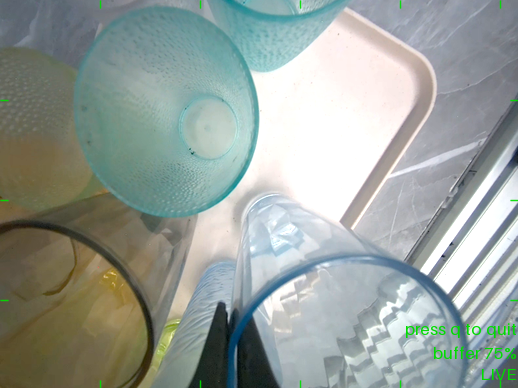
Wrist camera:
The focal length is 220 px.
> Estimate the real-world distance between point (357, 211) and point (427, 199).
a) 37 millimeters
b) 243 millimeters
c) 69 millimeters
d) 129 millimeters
c
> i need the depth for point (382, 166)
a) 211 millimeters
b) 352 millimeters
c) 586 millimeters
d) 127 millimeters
a
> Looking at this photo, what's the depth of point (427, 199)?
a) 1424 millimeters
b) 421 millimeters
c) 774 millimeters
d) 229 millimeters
d
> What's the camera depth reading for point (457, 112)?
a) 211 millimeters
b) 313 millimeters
a
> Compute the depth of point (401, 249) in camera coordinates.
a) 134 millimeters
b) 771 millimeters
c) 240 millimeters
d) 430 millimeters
c
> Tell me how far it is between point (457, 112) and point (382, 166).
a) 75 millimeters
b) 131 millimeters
a
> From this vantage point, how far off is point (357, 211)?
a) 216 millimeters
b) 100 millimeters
a
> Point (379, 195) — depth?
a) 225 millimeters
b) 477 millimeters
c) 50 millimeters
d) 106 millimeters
a
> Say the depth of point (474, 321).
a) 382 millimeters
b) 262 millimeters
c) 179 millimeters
b
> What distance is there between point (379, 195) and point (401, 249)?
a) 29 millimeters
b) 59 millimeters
b
